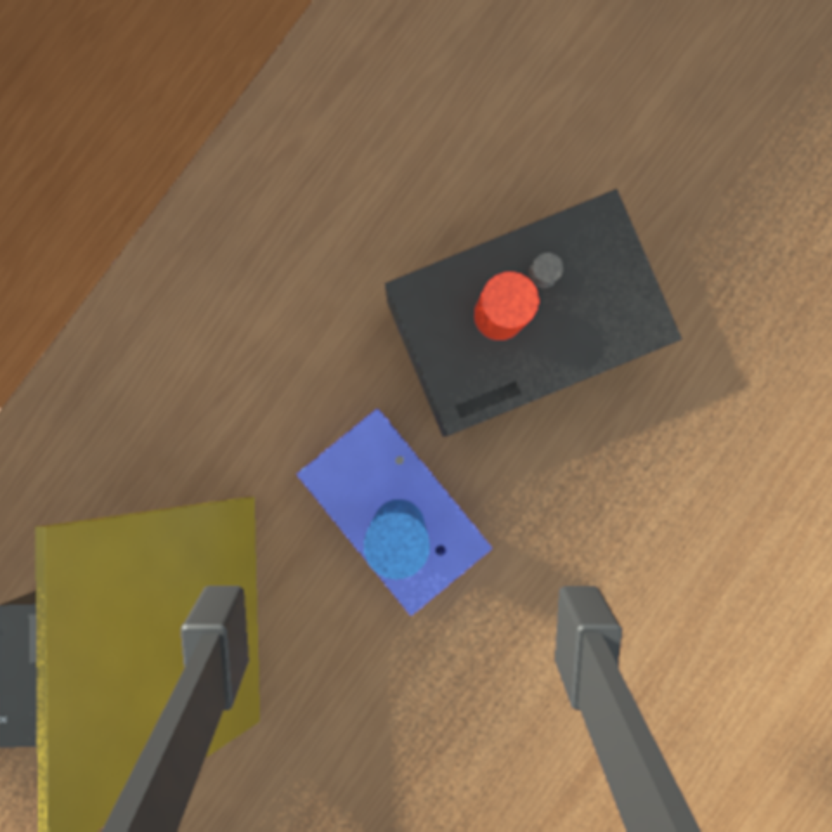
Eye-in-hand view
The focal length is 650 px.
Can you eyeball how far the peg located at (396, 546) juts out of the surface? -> 7 centimeters.
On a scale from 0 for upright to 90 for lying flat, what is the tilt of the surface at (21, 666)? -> 90°.
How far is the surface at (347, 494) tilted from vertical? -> 90°.
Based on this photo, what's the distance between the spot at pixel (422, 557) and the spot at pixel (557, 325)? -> 12 centimeters.
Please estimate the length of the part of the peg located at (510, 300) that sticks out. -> 3 centimeters.
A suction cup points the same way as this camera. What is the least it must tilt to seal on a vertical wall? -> 87°.
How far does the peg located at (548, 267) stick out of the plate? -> 1 centimeter.
